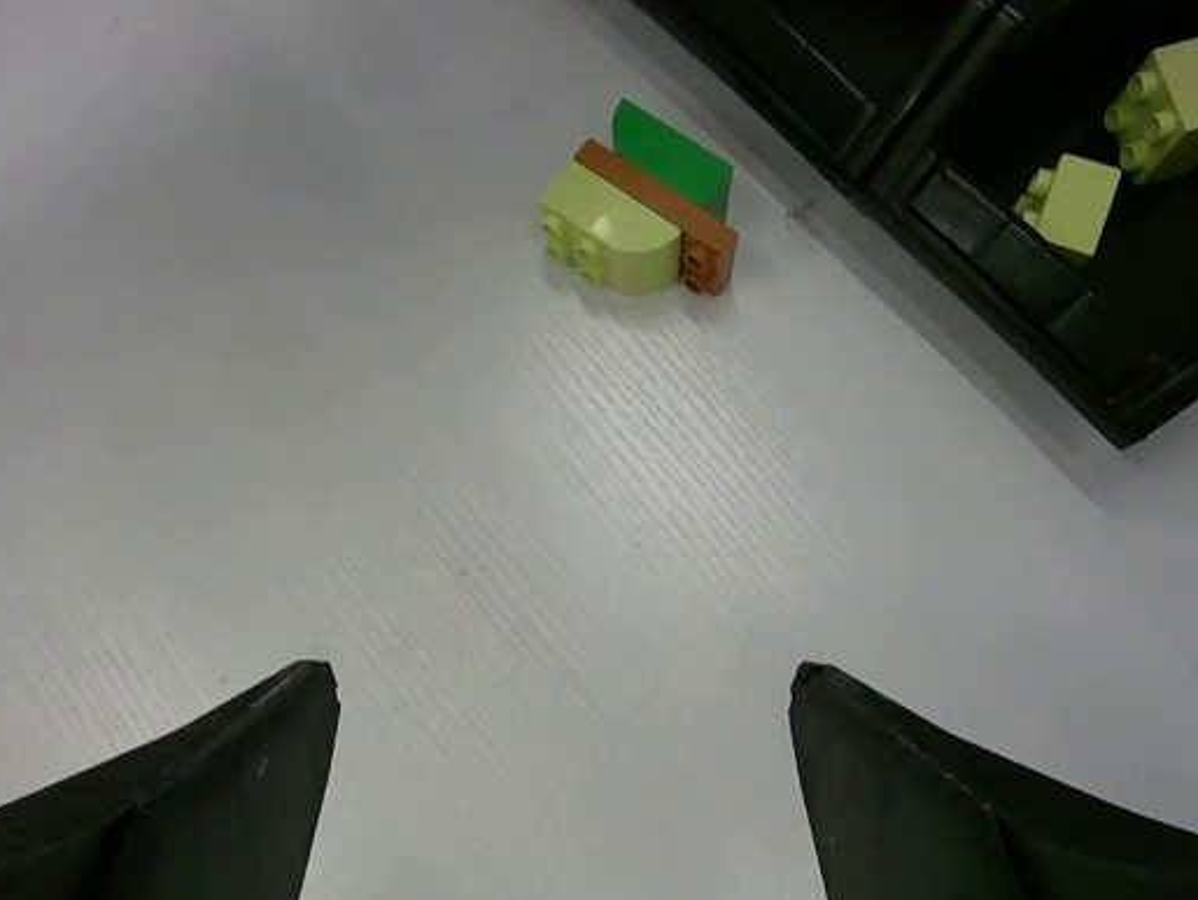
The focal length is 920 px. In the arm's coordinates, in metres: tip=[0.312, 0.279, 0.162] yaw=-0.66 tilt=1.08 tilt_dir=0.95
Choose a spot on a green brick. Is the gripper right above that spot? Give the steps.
Green brick: pixel (651, 143)
Going straight down, the gripper lands at: (602, 725)
Gap right in the picture ≈ 0.021 m
Gap up in the picture ≈ 0.193 m
Picture right, in the arm's axes = (cos(yaw), sin(yaw)) = (cos(-0.66), sin(-0.66)) = (0.790, -0.613)
Picture up, in the arm's axes = (-sin(yaw), cos(yaw)) = (0.613, 0.790)
Move = gap right × picture right + gap up × picture up = 0.021 × (0.790, -0.613) + 0.193 × (0.613, 0.790) = (0.135, 0.140) m
Goal = tip + move = (0.312, 0.279) + (0.135, 0.140) = (0.447, 0.419) m
Distance to move = √(0.135² + 0.140²) = 0.194 m
Lined up (within 0.02 m)? 0.194 ≥ 0.02, so no
